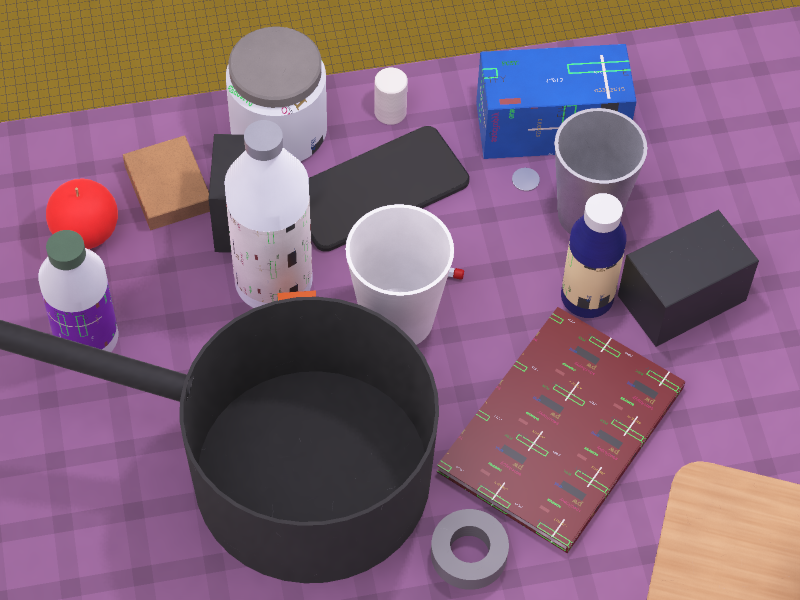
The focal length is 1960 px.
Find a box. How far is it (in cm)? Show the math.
Location: (546, 94)
Endpoints: (477, 105), (635, 96)
Apparent size = √((635 − 477)² + (105 − 96)²) = 158 px
Actual size ≈ 14.1 cm
Depth = focal length × actual size / apparent size = 1960 × 14.1 / 158 = 174.9 cm
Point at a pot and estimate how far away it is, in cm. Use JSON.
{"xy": [292, 431], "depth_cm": 162.0}
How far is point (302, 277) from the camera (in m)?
1.660
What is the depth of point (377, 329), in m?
1.565
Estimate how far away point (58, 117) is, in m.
1.788
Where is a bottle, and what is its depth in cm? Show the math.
Location: (268, 218)
Endpoints: (228, 216), (309, 209)
Apparent size = √((309 − 228)² + (216 − 209)²) = 81 px
Actual size ≈ 6.5 cm
Depth = focal length × actual size / apparent size = 1960 × 6.5 / 81 = 157.3 cm
